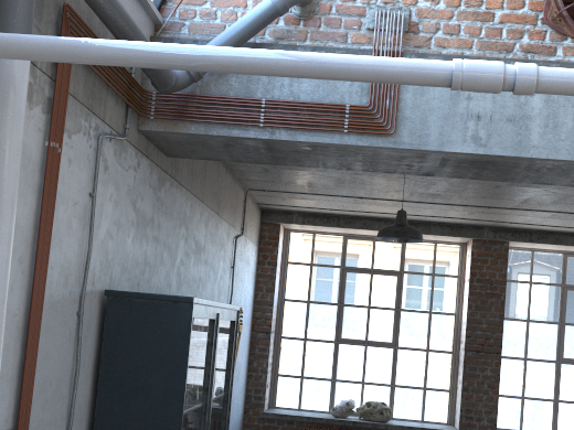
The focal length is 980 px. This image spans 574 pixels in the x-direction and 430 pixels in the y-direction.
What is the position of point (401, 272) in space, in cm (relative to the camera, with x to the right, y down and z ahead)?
(182, 92, 1556)

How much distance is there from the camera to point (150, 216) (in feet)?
24.3

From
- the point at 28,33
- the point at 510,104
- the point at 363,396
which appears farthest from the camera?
the point at 363,396

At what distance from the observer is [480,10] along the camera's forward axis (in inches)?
267

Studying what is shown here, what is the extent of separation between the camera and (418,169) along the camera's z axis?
7.38 m

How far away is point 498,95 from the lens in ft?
21.7

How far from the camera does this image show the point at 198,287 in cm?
977

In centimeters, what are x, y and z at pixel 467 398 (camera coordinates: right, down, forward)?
(268, 273, 1453)

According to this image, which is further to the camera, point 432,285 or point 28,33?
point 432,285

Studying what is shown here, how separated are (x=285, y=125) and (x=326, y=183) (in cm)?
510

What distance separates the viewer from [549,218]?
13.2m

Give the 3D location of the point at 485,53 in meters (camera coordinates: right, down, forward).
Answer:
(1.36, -1.11, 6.75)

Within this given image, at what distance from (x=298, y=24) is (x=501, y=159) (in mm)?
1688

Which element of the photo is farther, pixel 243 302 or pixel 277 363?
pixel 277 363

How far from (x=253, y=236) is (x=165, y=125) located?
7.48 metres

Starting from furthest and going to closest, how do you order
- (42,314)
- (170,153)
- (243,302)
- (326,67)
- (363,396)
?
(363,396) → (243,302) → (170,153) → (42,314) → (326,67)

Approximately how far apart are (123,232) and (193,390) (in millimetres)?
1171

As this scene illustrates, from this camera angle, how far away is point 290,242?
51.8 feet

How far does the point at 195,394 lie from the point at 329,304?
357 inches

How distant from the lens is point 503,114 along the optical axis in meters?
6.59

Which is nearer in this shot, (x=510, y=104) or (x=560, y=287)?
(x=510, y=104)

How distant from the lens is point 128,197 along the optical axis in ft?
21.9

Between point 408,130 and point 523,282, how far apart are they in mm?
9390
